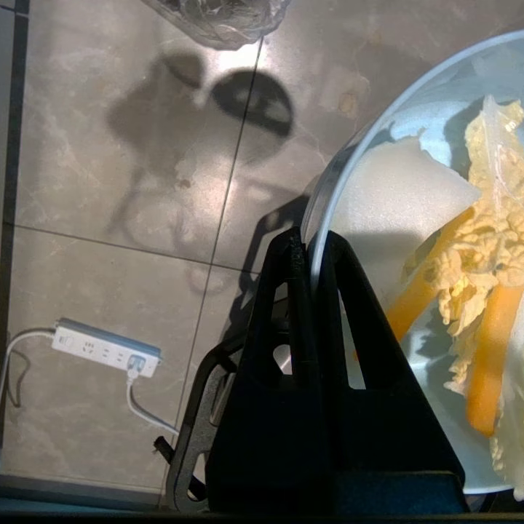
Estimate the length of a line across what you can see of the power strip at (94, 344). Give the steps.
Physical size ≈ 21.5 cm
Endpoints: (55, 332), (157, 364)
Apparent size = √((157 - 55)² + (364 - 332)²) = 107 px
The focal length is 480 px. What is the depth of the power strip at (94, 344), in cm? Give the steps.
Distance = focal length · physical size / apparent size = 480 · 21.5 / 107 = 96.4 cm
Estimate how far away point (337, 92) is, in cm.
86.3
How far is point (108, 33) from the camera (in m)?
0.788
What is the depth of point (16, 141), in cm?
83.7
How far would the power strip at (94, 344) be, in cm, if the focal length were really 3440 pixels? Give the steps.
Distance = focal length · physical size / apparent size = 3440 · 21.5 / 107 = 691.2 cm
